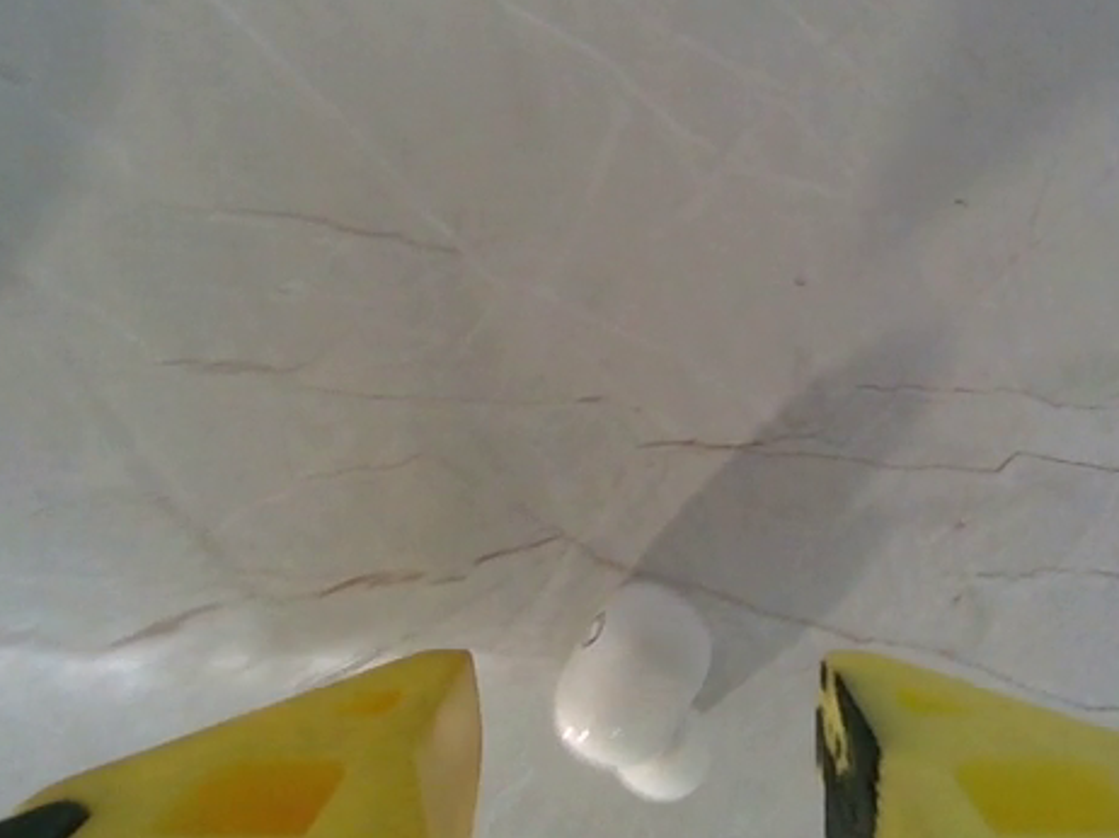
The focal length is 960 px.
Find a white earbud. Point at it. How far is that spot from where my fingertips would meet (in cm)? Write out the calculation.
Where the fingertips would meet: at (648, 701), depth ~ 9.3 cm
White earbud: at (626, 715), depth ~ 12.1 cm
Ahead = object depth - fingertip depth = 12.1 - 9.3 = 2.8 cm
Right of the fingertips ~ -0.2 cm
Down from the fingertips ~ 1.2 cm
Straight-line distance = sqrt(ahead**2 + right**2 + down**2) = sqrt(2.8**2 + (-0.2)**2 + 1.2**2) = 3.1 cm
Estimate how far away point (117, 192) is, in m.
0.096
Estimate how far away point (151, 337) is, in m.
0.100
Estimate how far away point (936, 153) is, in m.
0.115
